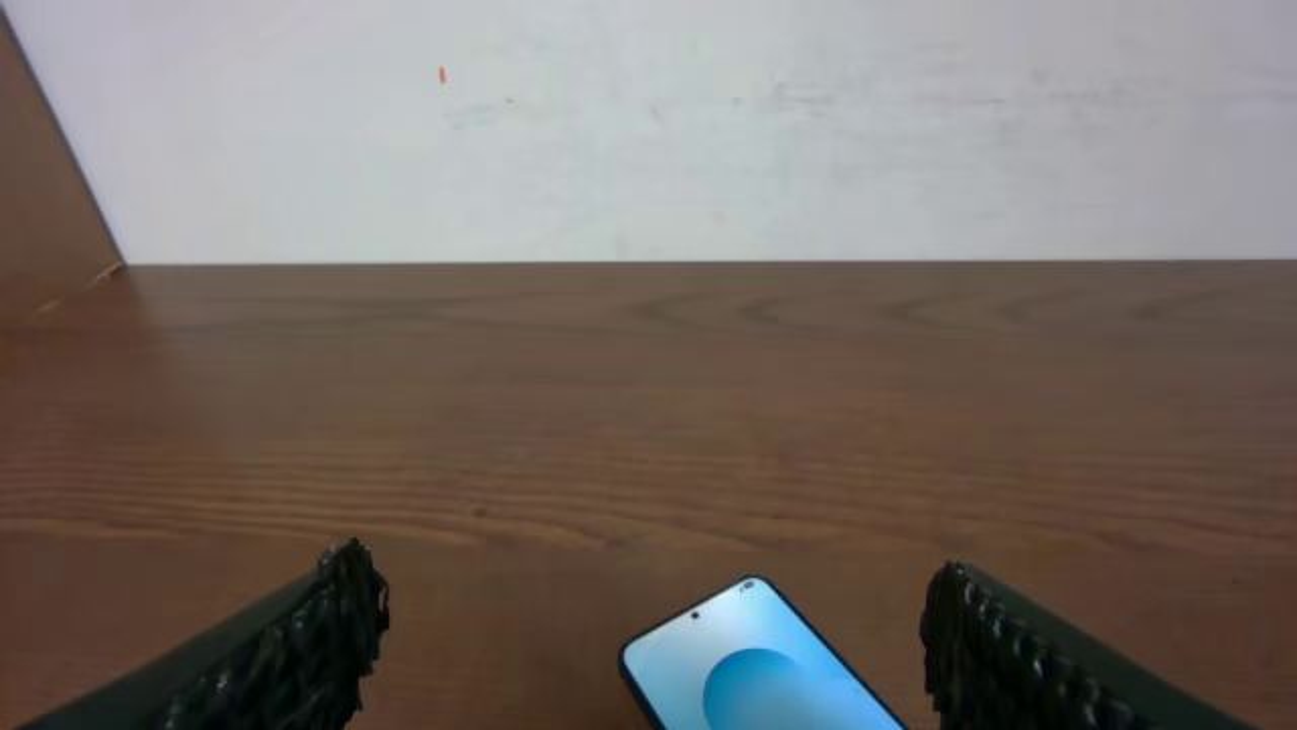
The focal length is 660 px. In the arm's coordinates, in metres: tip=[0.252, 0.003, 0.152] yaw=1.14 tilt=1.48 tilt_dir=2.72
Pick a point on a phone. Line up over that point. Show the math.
Phone: at (732, 668)
Going straight down, the gripper lands: below the picture
Offset right in the picture ≈ 0.028 m
Offset up in the picture ≈ 0.092 m
Picture right, in the arm's axes = (cos(yaw), sin(yaw)) = (cos(1.14), sin(1.14)) = (0.418, 0.909)
Picture up, in the arm's axes = (-sin(yaw), cos(yaw)) = (-0.909, 0.418)
Move = offset right · picture right + offset up · picture up = 0.028 · (0.418, 0.909) + 0.092 · (-0.909, 0.418) = (-0.072, 0.064) m
Target = tip + move = (0.252, 0.003) + (-0.072, 0.064) = (0.180, 0.067) m
Distance to move = √((-0.072)² + 0.064²) = 0.096 m
Lined up to begin with (within 0.02 m)? 0.096 ≥ 0.02, so no
